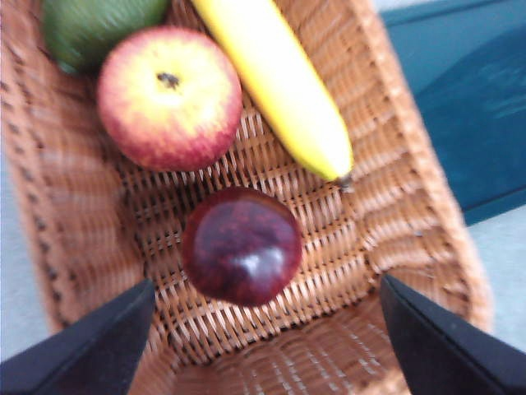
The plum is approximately 59 mm in width.
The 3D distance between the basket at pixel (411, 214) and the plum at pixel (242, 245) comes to 96 mm.
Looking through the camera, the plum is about 167 mm away.
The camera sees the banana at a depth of 202 mm.
